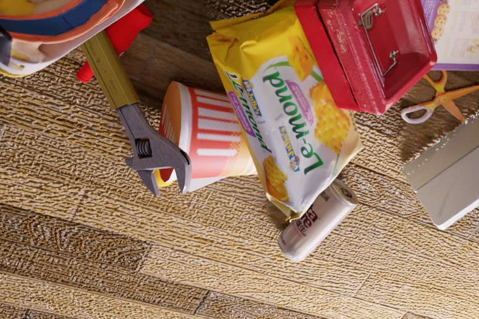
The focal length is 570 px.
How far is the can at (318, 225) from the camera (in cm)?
86.4
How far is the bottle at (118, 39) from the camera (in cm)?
67.5
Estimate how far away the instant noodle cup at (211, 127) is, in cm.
72.2
